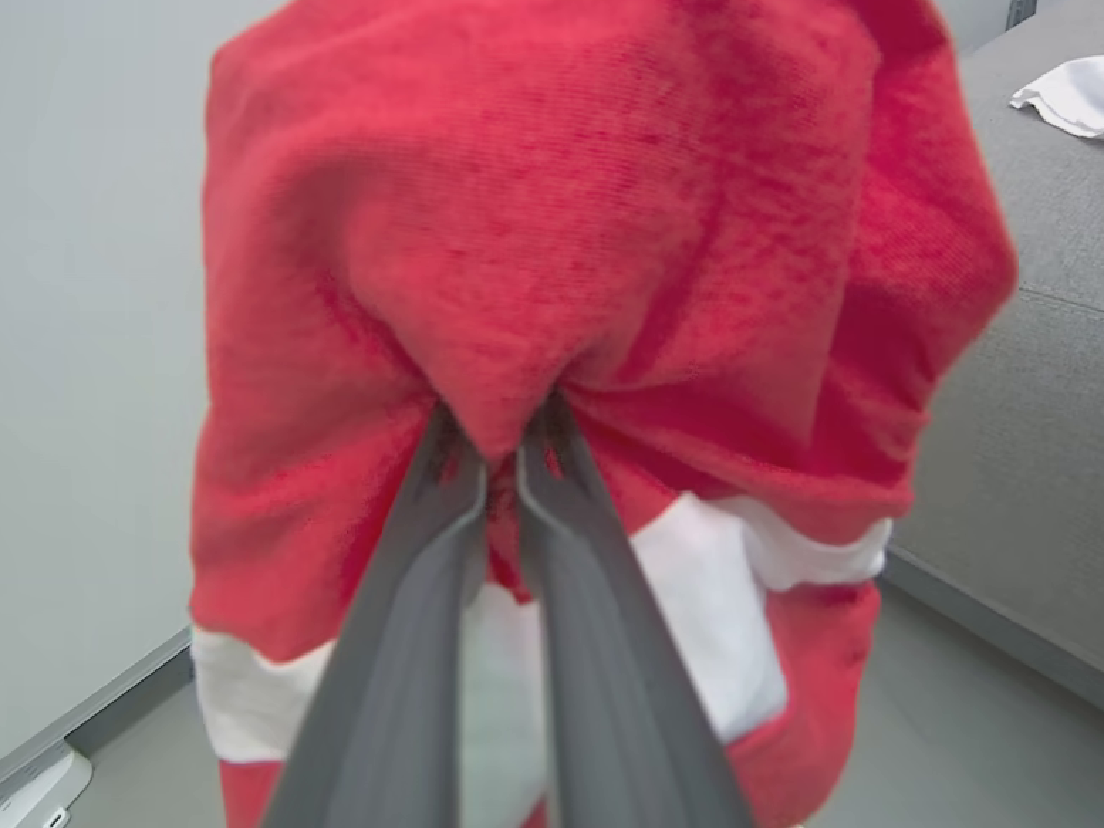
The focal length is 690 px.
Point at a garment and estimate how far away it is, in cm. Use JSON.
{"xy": [597, 178], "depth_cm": 7.8}
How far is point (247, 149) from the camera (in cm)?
9.5
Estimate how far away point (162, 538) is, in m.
0.57
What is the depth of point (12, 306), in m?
0.44
